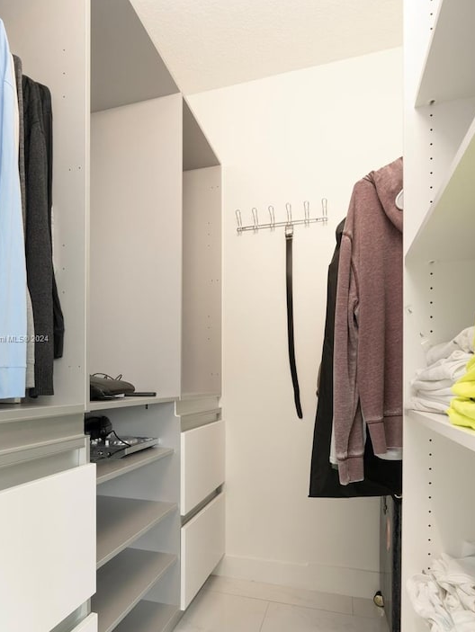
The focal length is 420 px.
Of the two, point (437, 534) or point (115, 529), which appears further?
point (115, 529)

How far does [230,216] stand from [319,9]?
94 centimetres

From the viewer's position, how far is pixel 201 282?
224 centimetres

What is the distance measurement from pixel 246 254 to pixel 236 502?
1.28 m

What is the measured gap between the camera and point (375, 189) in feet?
4.06

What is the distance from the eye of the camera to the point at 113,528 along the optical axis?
4.25ft

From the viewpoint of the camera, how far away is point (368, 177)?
1.26 metres

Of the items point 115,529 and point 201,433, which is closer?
point 115,529

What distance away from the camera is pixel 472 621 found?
65cm

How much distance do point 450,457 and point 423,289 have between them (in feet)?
1.22

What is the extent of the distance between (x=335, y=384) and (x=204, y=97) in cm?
189

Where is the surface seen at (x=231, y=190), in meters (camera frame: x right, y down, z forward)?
(-0.03, -0.67, 2.29)

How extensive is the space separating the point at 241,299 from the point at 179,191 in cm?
68

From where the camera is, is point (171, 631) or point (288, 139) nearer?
point (171, 631)

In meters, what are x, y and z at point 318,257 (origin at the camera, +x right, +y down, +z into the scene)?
(0.40, -0.28, 2.11)

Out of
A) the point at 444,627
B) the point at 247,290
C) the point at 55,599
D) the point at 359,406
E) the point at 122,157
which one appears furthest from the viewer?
the point at 247,290

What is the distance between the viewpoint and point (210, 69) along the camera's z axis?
2.22 metres

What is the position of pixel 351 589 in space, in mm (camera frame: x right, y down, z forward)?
(519, 1249, 1884)

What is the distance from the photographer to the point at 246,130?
90.6 inches

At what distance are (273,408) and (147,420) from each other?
712 millimetres

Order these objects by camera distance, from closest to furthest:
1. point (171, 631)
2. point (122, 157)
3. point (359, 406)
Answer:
point (359, 406) < point (171, 631) < point (122, 157)

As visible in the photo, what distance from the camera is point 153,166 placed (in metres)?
1.79

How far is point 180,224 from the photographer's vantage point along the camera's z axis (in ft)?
5.74
